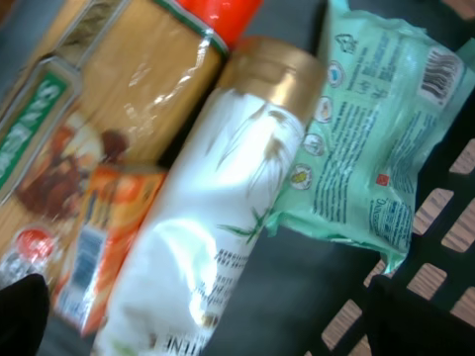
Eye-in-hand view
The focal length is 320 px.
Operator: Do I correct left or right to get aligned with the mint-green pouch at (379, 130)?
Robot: Right
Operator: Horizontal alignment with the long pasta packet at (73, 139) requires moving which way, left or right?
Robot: Left
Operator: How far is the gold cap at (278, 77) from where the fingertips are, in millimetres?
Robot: 91 mm
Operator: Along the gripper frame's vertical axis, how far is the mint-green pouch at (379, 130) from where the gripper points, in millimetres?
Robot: Up by 26 mm
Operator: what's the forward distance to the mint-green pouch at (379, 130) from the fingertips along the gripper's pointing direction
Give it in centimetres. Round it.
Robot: 8 cm
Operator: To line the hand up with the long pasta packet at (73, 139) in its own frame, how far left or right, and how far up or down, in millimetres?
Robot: Left by 62 mm, up by 21 mm
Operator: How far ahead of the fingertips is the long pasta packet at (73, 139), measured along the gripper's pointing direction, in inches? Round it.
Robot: 3 in
